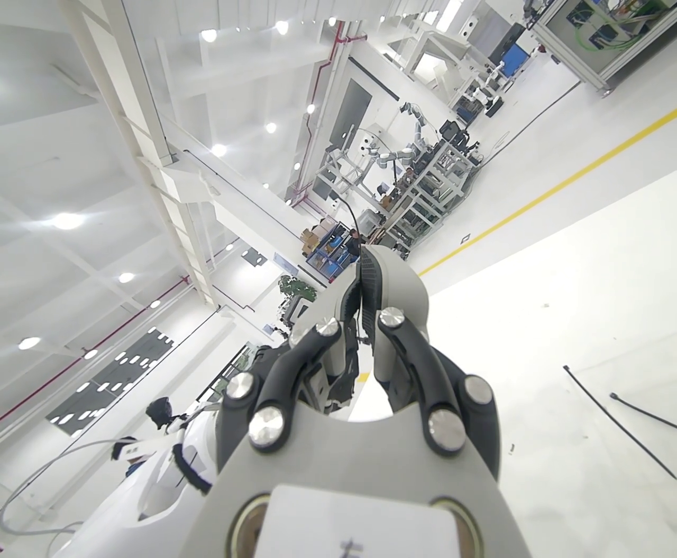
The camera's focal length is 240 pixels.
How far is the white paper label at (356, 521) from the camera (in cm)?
5.1
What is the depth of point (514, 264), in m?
0.48
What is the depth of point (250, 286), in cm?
680.9
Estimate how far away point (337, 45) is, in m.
4.95
